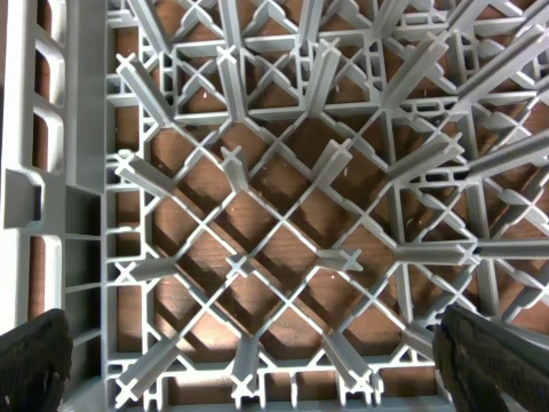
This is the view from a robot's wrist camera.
Find the dishwasher rack. Give the pixel, then the depth in cm.
column 262, row 229, 26 centimeters
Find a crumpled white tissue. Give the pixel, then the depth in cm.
The camera can't see the crumpled white tissue from here.
